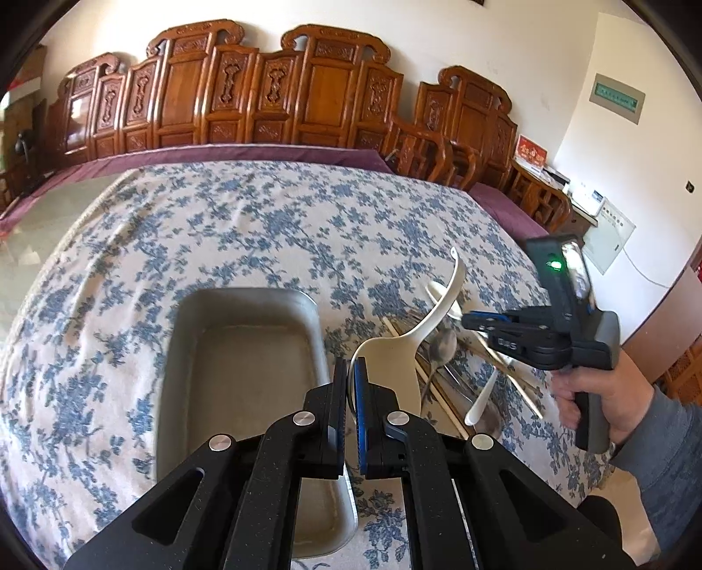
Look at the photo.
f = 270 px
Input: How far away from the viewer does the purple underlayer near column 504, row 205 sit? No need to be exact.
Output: 109 centimetres
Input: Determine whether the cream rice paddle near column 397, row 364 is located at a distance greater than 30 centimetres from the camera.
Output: No
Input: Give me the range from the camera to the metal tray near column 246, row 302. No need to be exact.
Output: 23 centimetres
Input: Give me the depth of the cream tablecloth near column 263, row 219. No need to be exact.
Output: 40 centimetres
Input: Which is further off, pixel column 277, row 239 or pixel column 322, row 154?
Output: Pixel column 322, row 154
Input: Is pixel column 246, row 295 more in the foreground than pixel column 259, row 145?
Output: Yes
